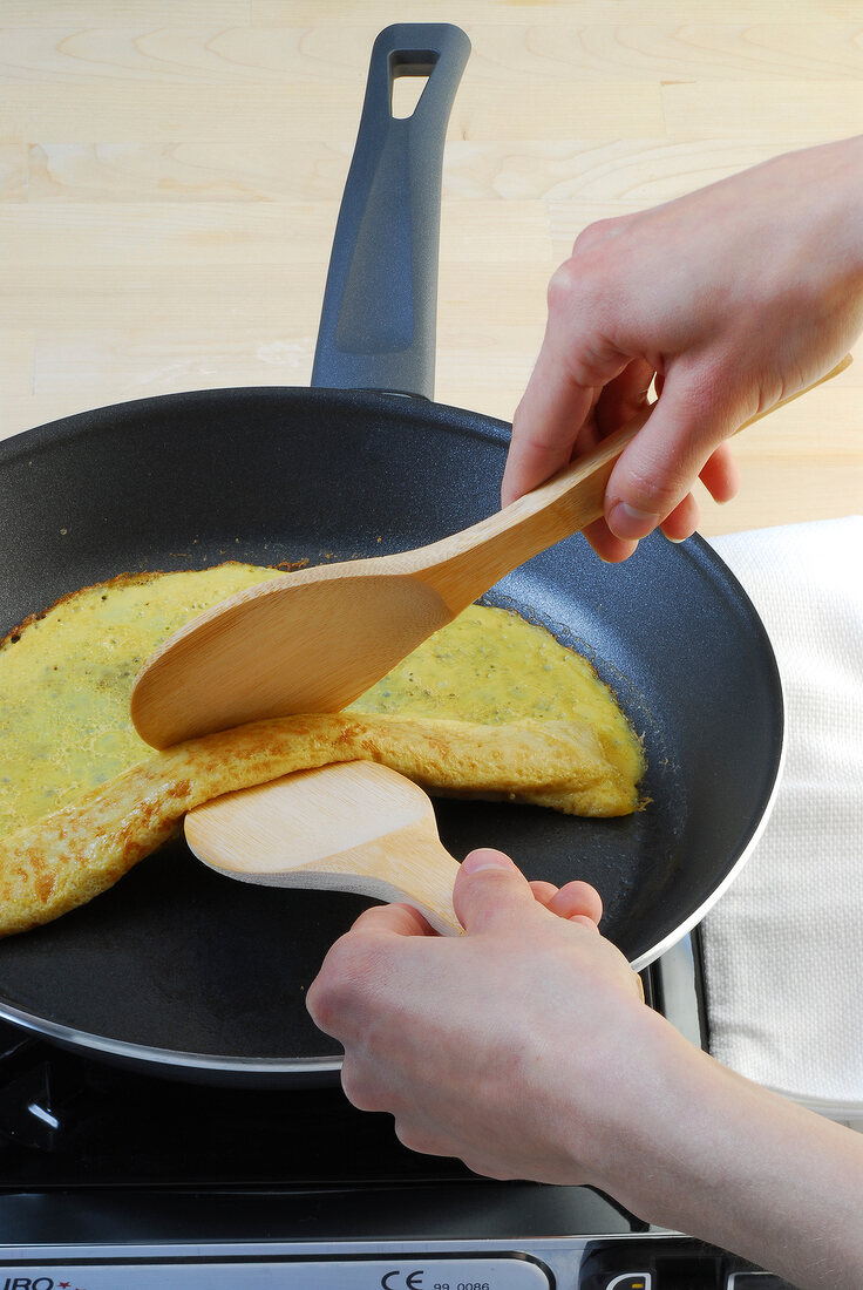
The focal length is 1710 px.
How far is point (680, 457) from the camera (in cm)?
46.0
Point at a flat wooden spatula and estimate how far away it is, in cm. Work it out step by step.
Pixel: (353, 616)
Edges: (137, 724), (849, 358)
Span in the image = sqrt((849 - 137)^2 + (724 - 358)^2) = 801 px
Actual span: about 24.4 cm
Distance from the camera = focal length * actual span / span in the image = 1710 * 24.4 / 801 = 52.1 cm
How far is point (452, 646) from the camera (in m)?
0.636
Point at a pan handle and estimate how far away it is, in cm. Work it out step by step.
Pixel: (392, 222)
Edges: (366, 387), (421, 24)
Span in the image = sqrt((421 - 366)^2 + (387 - 24)^2) = 367 px
Actual span: about 14.3 cm
Distance from the camera = focal length * actual span / span in the image = 1710 * 14.3 / 367 = 66.6 cm
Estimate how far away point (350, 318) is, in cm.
65.9
